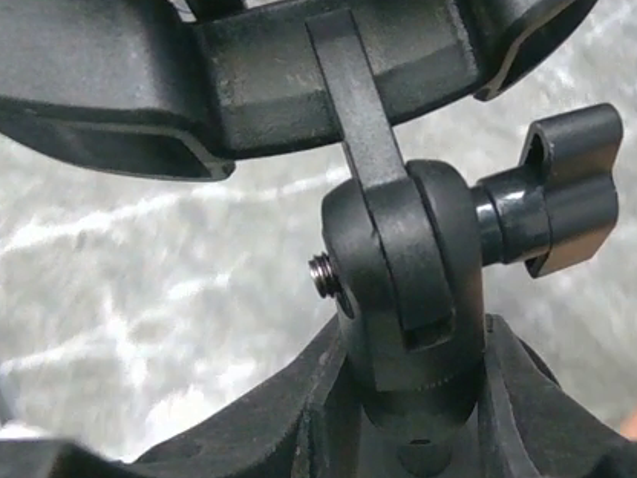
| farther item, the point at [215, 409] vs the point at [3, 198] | The point at [3, 198] |
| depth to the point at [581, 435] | 75 mm |
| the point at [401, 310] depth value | 88 mm |
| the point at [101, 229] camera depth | 330 mm |
